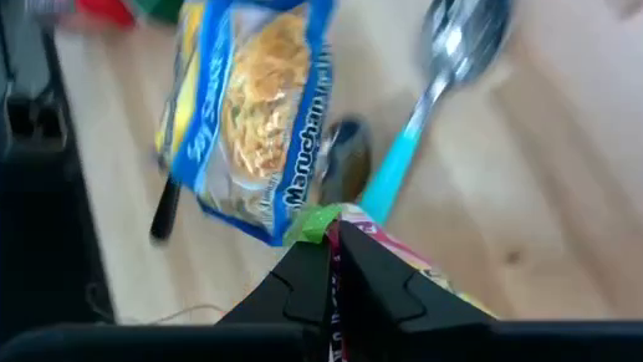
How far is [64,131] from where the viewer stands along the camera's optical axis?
338mm

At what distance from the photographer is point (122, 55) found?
1.050 ft

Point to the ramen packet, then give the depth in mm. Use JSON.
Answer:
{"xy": [246, 101], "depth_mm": 193}

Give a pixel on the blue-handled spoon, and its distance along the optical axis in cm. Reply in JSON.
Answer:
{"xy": [439, 71], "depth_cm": 19.7}

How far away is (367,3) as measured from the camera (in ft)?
0.725

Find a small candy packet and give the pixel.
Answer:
(403, 258)

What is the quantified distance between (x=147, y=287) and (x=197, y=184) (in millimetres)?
137

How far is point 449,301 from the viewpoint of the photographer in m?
0.066

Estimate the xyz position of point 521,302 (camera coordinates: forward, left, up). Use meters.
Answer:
(0.183, -0.088, -0.053)

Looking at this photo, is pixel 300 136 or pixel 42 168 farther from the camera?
pixel 42 168

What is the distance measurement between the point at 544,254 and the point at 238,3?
0.613ft

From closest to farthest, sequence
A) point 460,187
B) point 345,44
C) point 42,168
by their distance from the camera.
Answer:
point 460,187
point 345,44
point 42,168

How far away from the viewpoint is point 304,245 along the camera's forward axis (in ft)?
0.291

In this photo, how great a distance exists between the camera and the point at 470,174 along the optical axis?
19.4 centimetres

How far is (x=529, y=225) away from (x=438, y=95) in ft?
0.239

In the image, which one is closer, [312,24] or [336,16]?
[312,24]

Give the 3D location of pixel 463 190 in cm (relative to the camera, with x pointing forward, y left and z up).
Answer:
(19.5, -6.7, -0.5)

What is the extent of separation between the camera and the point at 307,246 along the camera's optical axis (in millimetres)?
88

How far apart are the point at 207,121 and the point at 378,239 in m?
0.132

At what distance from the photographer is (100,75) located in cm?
33.4
